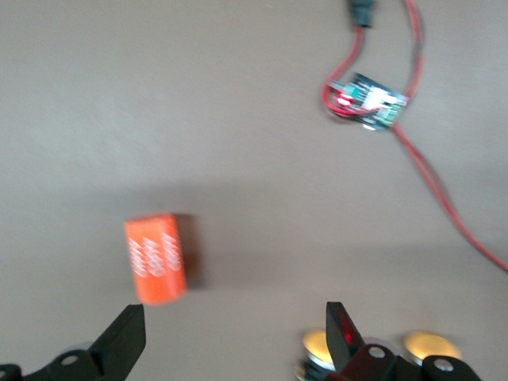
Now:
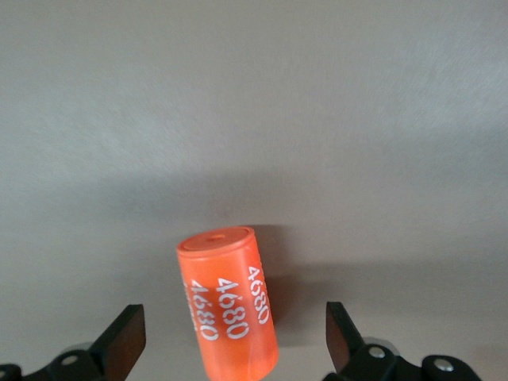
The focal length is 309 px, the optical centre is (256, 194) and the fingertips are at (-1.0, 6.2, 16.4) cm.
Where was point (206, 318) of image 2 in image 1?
[139, 263]
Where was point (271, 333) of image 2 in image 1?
[181, 278]
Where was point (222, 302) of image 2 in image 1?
[150, 254]
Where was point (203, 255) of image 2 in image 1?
[140, 226]
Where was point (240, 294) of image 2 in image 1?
[161, 251]
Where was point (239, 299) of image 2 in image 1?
[160, 254]
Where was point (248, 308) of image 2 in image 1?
[166, 260]
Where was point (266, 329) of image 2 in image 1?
[177, 274]
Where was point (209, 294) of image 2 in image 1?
[142, 249]
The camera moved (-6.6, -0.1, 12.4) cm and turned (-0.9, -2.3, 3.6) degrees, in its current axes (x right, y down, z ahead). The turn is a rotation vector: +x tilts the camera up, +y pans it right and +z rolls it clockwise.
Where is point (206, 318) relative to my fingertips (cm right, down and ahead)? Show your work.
Same point in image 1: (139, 263)
Lens distortion: small
With the camera's turn undone = (139, 263) rotated by (0.9, 2.3, -3.6) degrees = (158, 264)
Parallax in y = 264 - 318 = -54 px
Pixels from centre = 264 - 194 = 70 px
Depth = (focal length × move down - pixels from centre × move ahead) / parallax = (309 × (-0.1) - 70 × 12.4) / (-54) = (-30.9 - 868) / (-54) = -898.9 / (-54) = 16.6 cm
Right of the camera = (x - centre x) × depth / focal length = (206 - 256) × 16.6 / 309 = -2.7 cm
Down from the camera = (y - centre y) × depth / focal length = (318 - 194) × 16.6 / 309 = 6.7 cm
From the fingertips = (right, down, depth) - fingertips = (-2.7, 6.7, 16.6) - (-1.0, 6.2, 16.4) = (-1.7, 0.5, 0.2) cm
Would closing now pinch that exact spot? yes
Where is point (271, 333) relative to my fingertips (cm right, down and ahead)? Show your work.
Same point in image 1: (181, 278)
Lens distortion: small
With the camera's turn undone = (181, 278) rotated by (0.9, 2.3, -3.6) degrees = (199, 276)
Parallax in x = 199 - 271 = -72 px
Pixels from centre = 199 - 256 = -57 px
Depth = (focal length × move right - pixels from centre × move ahead) / parallax = (309 × (-6.6) - (-57) × 12.4) / (-72) = (-2039.4 - (-706.8)) / (-72) = -1332.6 / (-72) = 18.5 cm
Right of the camera = (x - centre x) × depth / focal length = (271 - 256) × 18.5 / 309 = 0.9 cm
Down from the camera = (y - centre y) × depth / focal length = (333 - 194) × 18.5 / 309 = 8.3 cm
From the fingertips = (right, down, depth) - fingertips = (0.9, 8.3, 18.5) - (-1.0, 6.2, 16.4) = (1.9, 2.1, 2.1) cm
Would closing now pinch that exact spot? no
